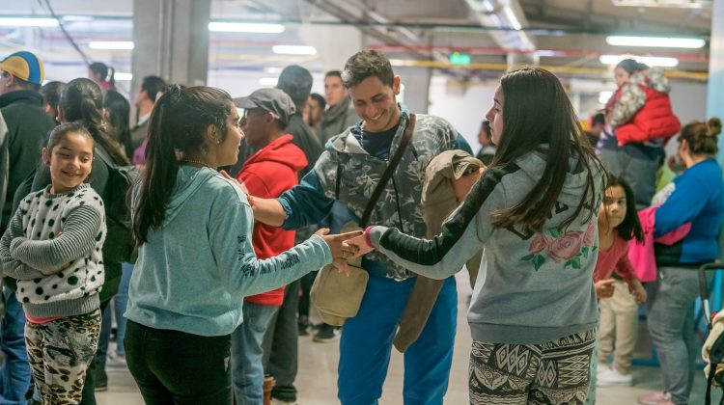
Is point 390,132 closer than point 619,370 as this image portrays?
Yes

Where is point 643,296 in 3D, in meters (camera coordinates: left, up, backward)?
(-1.24, -0.41, -4.01)

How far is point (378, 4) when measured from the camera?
16.2 m

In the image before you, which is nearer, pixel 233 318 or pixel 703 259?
pixel 233 318

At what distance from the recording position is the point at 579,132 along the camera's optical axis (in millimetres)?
2396

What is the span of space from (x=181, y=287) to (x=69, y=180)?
1.10 meters

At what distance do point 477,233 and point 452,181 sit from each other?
619mm

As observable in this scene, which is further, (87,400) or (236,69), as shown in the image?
(236,69)

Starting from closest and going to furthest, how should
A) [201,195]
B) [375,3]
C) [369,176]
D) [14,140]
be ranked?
[201,195]
[369,176]
[14,140]
[375,3]

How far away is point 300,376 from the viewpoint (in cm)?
540

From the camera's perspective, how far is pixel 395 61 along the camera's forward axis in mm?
18938

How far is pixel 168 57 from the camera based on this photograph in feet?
25.0

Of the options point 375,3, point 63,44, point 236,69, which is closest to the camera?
point 63,44

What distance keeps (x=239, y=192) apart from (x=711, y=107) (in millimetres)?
4723

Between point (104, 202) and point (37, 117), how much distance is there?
74cm

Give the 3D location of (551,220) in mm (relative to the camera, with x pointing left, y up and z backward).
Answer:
(-484, -46, -2322)

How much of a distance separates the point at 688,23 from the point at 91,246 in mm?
15225

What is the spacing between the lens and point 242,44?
43.3 feet

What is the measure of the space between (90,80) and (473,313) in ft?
7.65

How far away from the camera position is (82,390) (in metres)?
3.34

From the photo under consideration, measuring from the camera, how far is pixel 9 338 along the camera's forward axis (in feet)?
12.9

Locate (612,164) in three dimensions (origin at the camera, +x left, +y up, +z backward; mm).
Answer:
(-1602, 244, -5820)

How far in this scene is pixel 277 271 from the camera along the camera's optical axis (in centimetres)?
236
